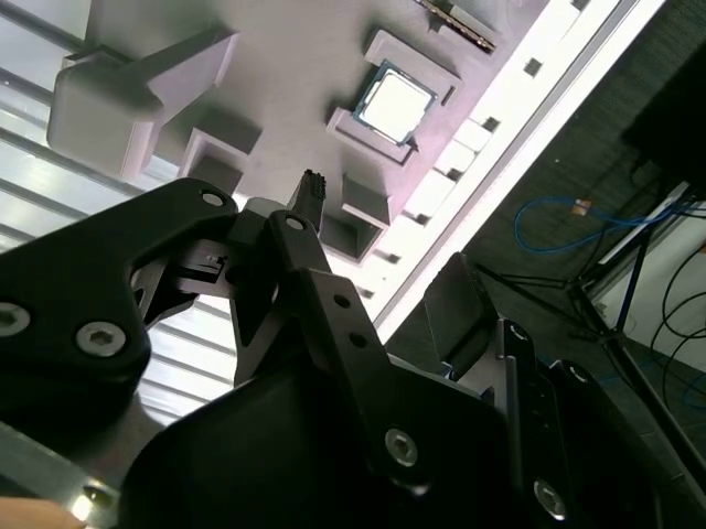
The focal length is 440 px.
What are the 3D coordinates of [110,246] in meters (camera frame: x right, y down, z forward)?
(-0.044, -0.003, 0.080)

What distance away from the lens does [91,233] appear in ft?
0.263

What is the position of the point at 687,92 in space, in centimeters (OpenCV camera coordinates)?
(83.4, -42.0, 107.2)

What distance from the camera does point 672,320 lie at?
4.355ft

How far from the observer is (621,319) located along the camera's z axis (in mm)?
1068

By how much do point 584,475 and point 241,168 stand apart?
257mm

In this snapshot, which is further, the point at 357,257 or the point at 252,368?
the point at 357,257

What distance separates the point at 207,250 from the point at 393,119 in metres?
0.185

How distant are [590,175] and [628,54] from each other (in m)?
0.313

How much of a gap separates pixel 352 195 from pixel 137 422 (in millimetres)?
225

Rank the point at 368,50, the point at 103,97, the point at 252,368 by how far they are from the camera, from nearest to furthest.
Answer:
the point at 252,368
the point at 103,97
the point at 368,50

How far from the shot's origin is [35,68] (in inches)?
10.37

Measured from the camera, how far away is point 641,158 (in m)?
1.174

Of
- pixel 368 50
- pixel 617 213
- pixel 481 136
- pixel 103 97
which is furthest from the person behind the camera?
pixel 617 213

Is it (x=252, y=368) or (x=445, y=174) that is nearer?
(x=252, y=368)

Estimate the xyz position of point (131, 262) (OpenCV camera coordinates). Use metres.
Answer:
(-0.040, 0.000, 0.080)

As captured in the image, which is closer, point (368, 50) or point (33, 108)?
point (368, 50)

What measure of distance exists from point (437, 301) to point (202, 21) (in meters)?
0.206

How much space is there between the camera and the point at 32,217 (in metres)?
0.321

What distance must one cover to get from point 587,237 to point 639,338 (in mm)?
379

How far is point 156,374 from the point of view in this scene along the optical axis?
1.373 ft

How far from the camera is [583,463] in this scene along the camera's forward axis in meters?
0.098

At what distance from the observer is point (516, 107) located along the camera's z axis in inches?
10.84
